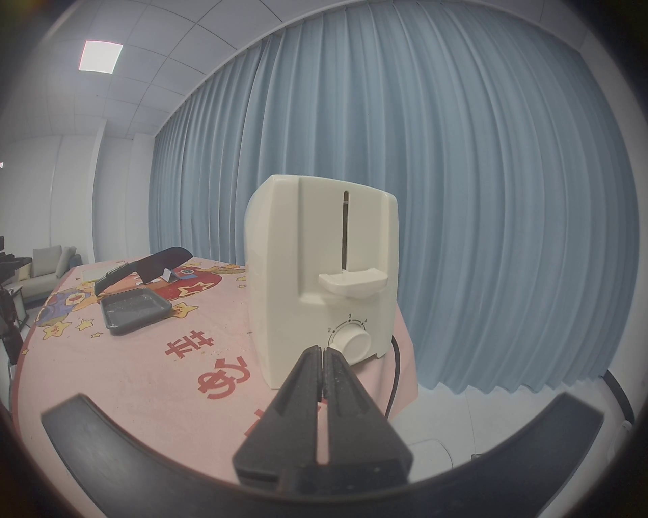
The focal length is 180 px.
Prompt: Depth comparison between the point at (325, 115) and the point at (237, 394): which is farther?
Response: the point at (325, 115)

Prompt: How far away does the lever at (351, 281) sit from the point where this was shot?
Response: 110 mm

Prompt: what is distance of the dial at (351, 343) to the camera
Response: 120 mm

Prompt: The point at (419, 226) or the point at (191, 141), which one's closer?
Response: the point at (419, 226)

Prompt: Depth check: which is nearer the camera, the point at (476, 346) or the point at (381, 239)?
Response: the point at (381, 239)

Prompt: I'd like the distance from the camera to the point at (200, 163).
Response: 1410 mm

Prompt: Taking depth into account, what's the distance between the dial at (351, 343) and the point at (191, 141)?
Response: 2522 mm

